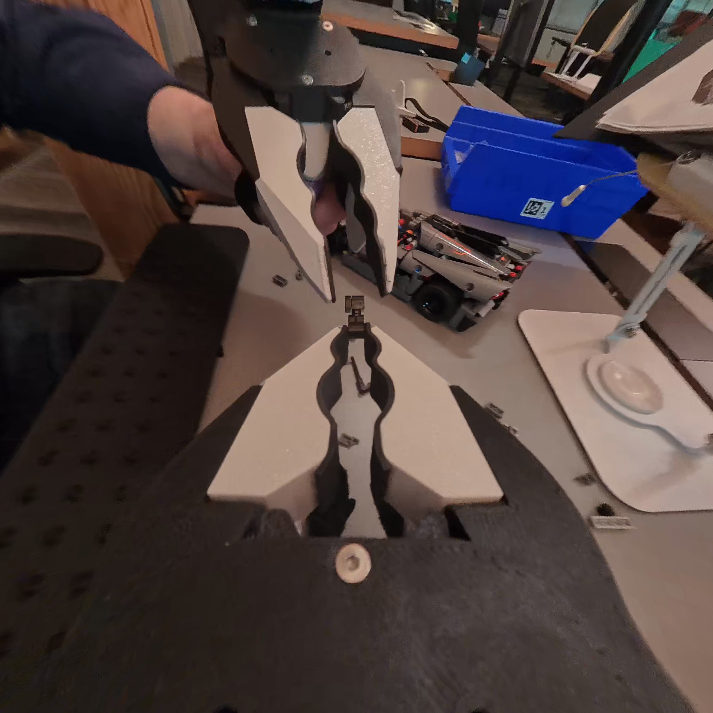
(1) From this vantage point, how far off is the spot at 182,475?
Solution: Roughly 6.7 cm from the viewpoint.
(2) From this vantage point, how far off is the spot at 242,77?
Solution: Roughly 14.9 cm from the viewpoint.
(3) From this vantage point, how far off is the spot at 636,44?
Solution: Roughly 69.6 cm from the viewpoint.
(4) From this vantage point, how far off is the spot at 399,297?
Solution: Roughly 35.6 cm from the viewpoint.
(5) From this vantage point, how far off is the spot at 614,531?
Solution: Roughly 22.6 cm from the viewpoint.
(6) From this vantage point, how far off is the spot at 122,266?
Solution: Roughly 70.6 cm from the viewpoint.
